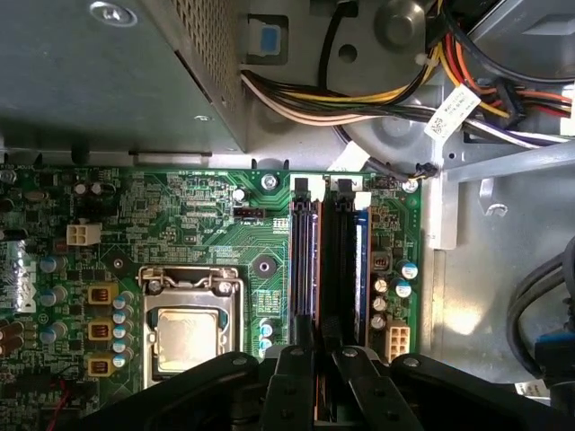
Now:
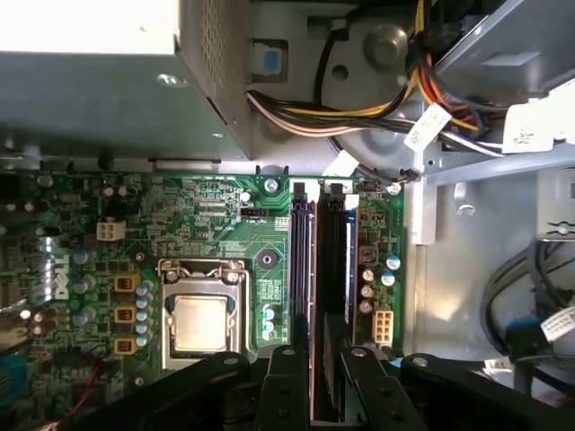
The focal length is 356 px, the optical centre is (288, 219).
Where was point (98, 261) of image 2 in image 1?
[70, 269]
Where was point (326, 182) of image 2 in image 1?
[332, 178]
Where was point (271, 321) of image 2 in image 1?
[269, 337]
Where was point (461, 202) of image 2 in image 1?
[488, 201]
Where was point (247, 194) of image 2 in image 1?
[241, 192]
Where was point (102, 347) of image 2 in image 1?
[75, 368]
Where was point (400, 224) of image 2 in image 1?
[416, 226]
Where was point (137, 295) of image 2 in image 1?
[114, 309]
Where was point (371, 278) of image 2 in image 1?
[384, 289]
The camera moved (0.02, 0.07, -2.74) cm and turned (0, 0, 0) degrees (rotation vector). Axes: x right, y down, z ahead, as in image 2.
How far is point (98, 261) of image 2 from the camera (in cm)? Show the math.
Match in image 1: (70, 269)
Lens distortion: small
Corrected for the turn = (70, 269) rotated by (0, 0, 0) degrees = (70, 269)
Parallax in x = 70 − 98 = -28 px
Pixels from centre = 70 − 288 = -218 px
Depth = (focal length × move right − pixels from centre × move ahead) ÷ parallax = (356 × 0.02 − (-218) × (-2.74)) ÷ (-28) = (7.12 − 597.32) ÷ (-28) = -590.2 ÷ (-28) = 21.1 cm
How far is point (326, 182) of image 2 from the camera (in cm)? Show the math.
Match in image 1: (332, 178)
Lens distortion: small
Corrected for the turn = (332, 178) rotated by (0, 0, 0) degrees = (332, 178)
Parallax in x = 332 − 326 = 6 px, too small to triangulate
Depth ≈ 20.0 cm
